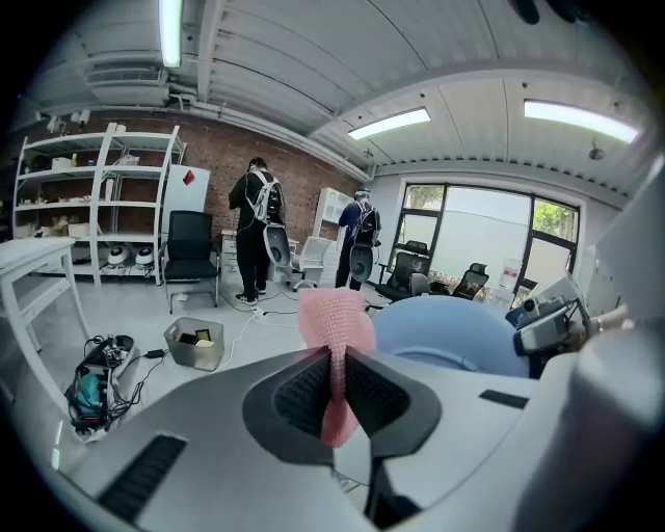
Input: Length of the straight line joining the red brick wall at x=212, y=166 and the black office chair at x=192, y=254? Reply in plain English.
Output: It comes to 1.51 m.
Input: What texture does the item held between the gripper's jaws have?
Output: It has a waffle-like, textured surface.
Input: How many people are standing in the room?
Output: Two people are standing in the room.
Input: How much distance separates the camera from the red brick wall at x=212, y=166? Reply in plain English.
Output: It's 1.78 m away.
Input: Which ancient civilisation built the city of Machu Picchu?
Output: The Inca civilisation
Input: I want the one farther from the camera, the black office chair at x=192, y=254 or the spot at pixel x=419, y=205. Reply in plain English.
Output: The spot at pixel x=419, y=205 is farther.
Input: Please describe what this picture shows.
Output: A gripper holds a pink cloth in a bright workshop-like room, where two people wearing backpacks stand near a brick wall, with white shelving, office chairs and large windows around them.
